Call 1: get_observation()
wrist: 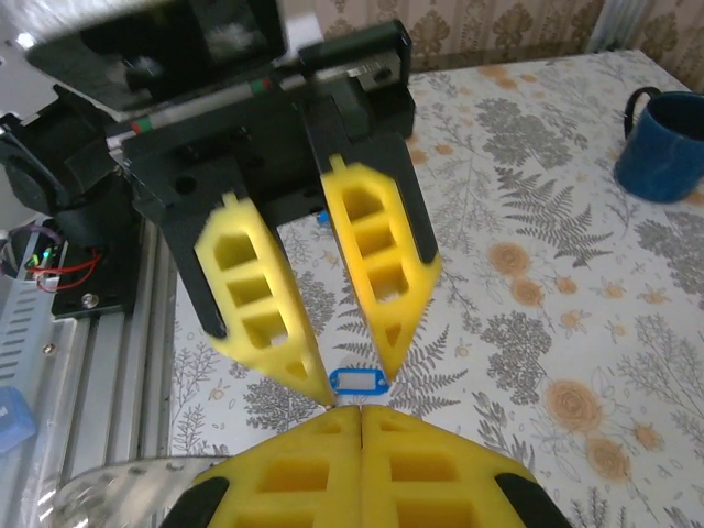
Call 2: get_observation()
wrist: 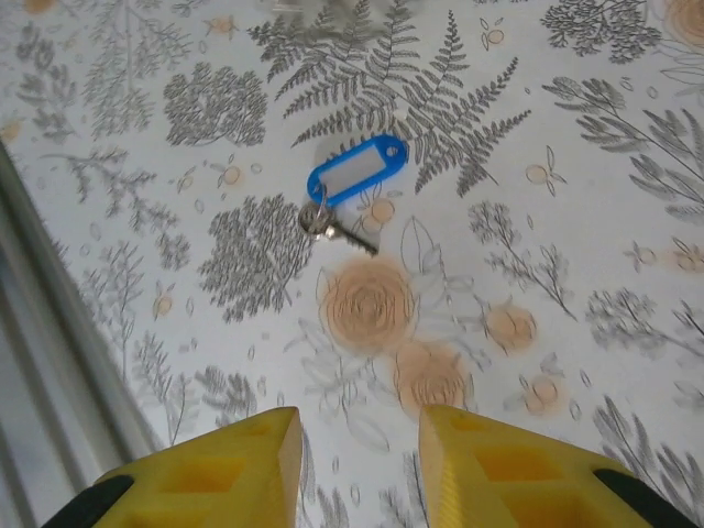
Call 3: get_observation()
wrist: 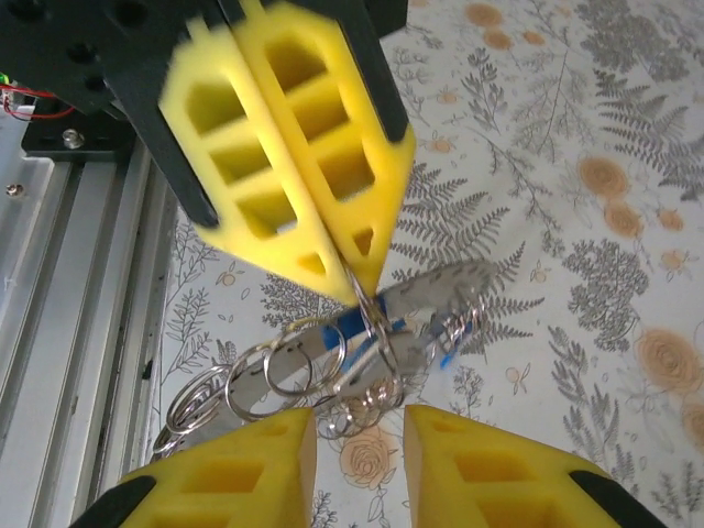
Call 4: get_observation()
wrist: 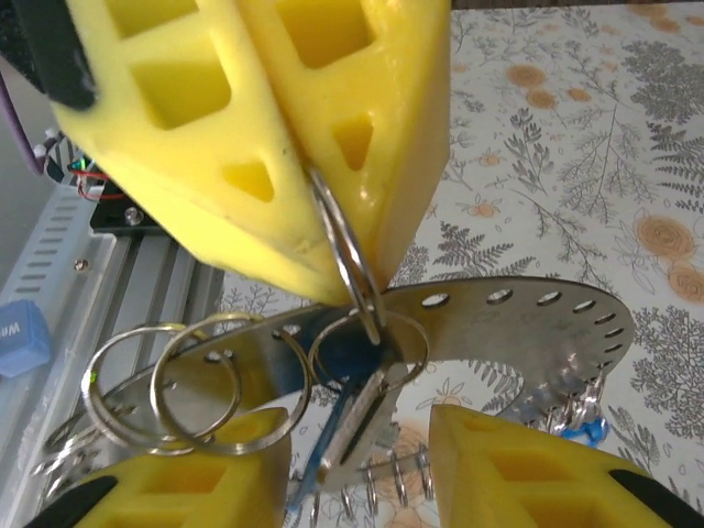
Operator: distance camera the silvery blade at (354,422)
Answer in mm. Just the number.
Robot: 92
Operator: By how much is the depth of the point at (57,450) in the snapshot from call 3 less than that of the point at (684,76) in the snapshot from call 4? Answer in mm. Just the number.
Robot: 213
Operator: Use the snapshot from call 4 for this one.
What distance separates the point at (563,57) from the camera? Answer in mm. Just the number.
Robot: 451
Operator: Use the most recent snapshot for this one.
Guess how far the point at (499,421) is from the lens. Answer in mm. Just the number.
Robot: 80
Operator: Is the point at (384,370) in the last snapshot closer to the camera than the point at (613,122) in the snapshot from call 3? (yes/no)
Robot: yes
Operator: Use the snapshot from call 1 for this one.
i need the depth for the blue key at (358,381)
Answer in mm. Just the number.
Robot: 346
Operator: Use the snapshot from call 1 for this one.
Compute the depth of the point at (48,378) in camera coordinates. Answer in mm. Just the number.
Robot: 349
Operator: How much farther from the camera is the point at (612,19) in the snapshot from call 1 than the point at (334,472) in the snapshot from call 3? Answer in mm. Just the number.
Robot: 487
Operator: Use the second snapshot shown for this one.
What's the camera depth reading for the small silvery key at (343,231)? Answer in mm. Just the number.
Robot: 194
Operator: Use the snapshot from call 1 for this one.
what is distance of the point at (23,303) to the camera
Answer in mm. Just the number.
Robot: 395
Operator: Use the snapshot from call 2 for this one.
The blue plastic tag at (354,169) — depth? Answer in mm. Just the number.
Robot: 201
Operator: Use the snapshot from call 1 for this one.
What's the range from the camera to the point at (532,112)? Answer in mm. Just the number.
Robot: 575
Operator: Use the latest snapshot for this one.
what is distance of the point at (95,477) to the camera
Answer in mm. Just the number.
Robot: 64
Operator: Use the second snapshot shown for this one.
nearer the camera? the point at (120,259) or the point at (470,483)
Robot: point at (470,483)
